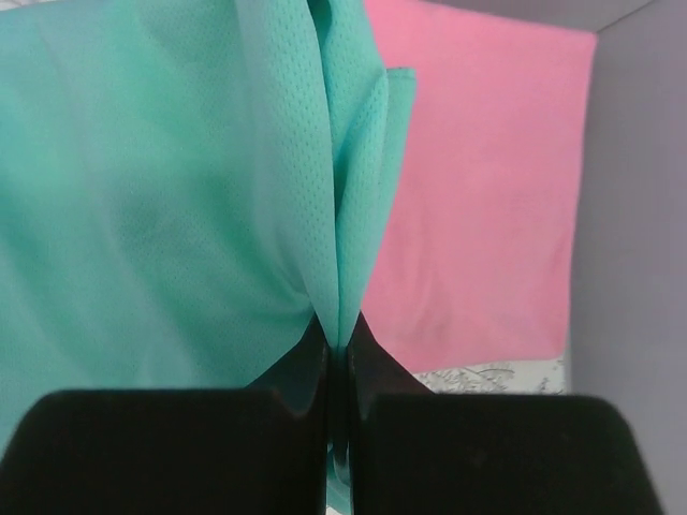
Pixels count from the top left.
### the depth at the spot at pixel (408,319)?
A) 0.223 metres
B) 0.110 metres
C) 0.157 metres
A) 0.223 metres

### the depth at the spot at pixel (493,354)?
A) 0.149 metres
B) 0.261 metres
B) 0.261 metres

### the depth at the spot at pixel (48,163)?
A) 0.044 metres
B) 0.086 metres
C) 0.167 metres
C) 0.167 metres

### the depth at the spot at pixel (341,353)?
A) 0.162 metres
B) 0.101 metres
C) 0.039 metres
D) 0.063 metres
B) 0.101 metres

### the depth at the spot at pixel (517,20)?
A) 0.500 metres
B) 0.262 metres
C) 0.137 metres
B) 0.262 metres

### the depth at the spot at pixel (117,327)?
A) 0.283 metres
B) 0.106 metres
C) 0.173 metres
C) 0.173 metres

